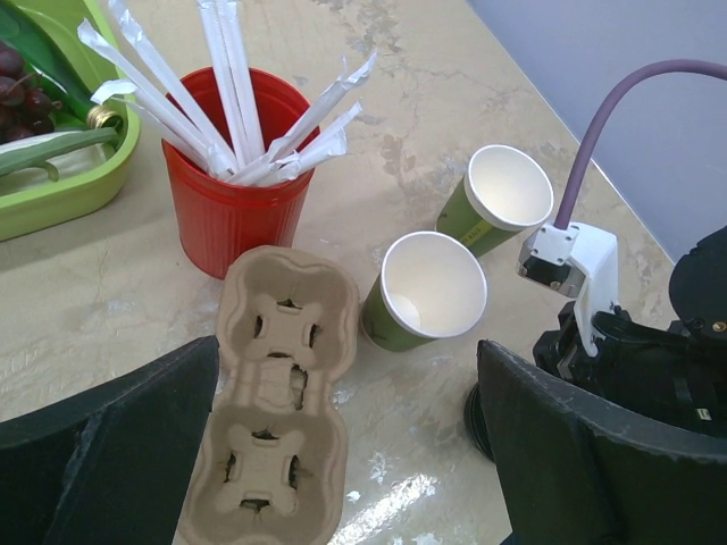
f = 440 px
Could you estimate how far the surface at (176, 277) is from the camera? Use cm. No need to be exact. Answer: 39
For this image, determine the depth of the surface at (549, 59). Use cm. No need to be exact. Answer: 68
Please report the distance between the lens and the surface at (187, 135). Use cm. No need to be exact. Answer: 30
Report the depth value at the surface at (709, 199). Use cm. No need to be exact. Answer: 58
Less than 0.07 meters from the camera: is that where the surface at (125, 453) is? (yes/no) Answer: No.
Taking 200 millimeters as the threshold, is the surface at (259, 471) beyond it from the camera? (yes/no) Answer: Yes.
